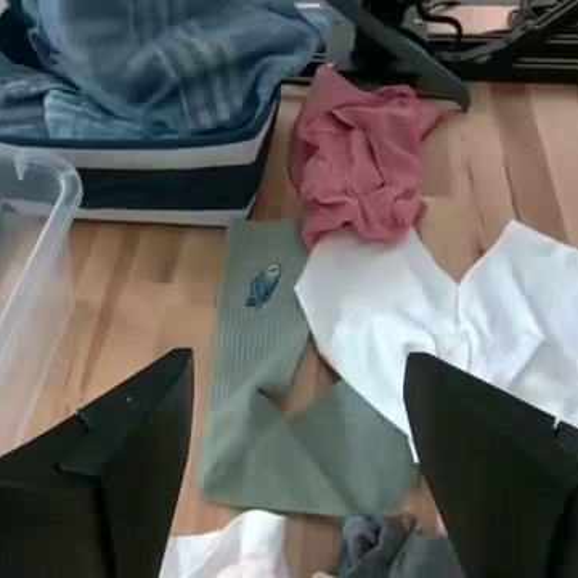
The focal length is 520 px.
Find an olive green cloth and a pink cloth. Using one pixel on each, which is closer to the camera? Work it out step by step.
Olive green cloth: pixel (321, 463), depth: about 37.1 cm
Pink cloth: pixel (360, 129), depth: about 55.5 cm
Compare the depths: 37.1 < 55.5
Closer to the camera: olive green cloth
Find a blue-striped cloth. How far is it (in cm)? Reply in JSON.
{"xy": [164, 71], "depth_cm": 43.9}
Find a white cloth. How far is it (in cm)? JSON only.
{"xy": [541, 323], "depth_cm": 42.7}
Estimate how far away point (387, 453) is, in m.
0.373
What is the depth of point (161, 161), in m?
0.442
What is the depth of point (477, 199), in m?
0.517
